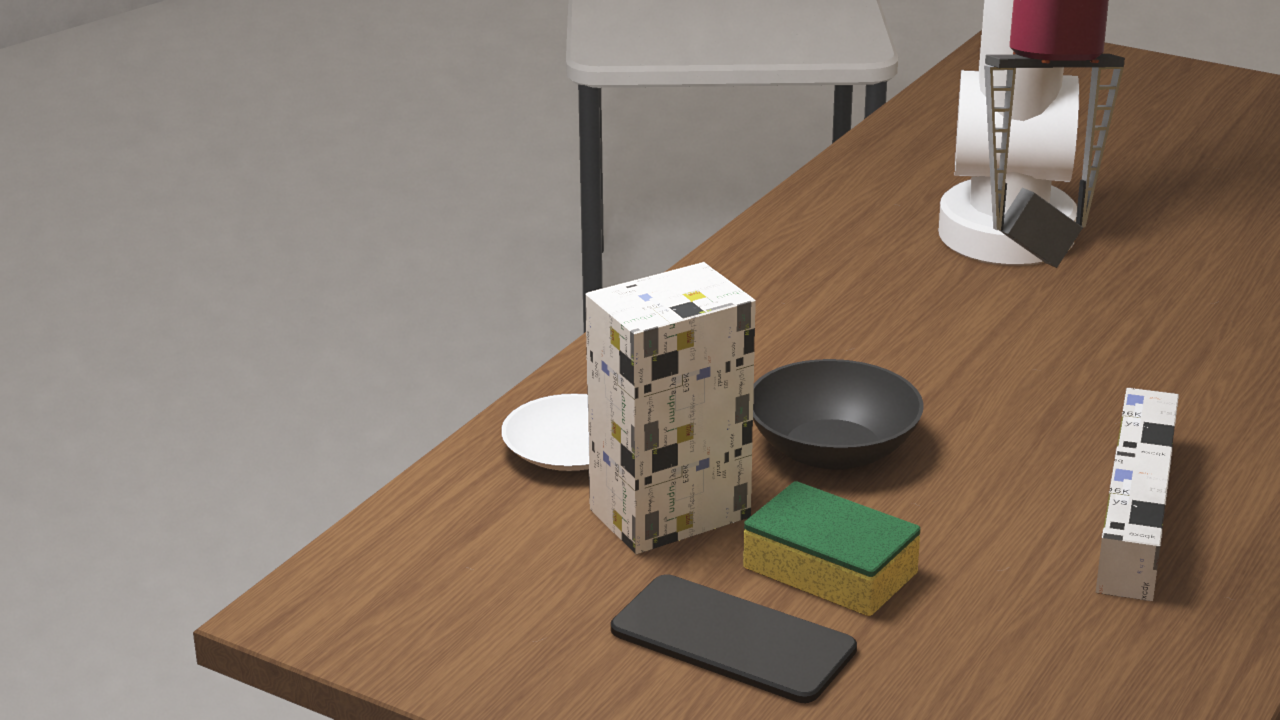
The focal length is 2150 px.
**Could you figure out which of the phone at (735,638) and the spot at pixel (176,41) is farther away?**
the spot at pixel (176,41)

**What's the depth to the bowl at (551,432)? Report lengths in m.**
1.61 m

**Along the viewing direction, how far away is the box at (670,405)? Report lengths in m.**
1.43 m

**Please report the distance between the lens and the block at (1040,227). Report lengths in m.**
1.34 m

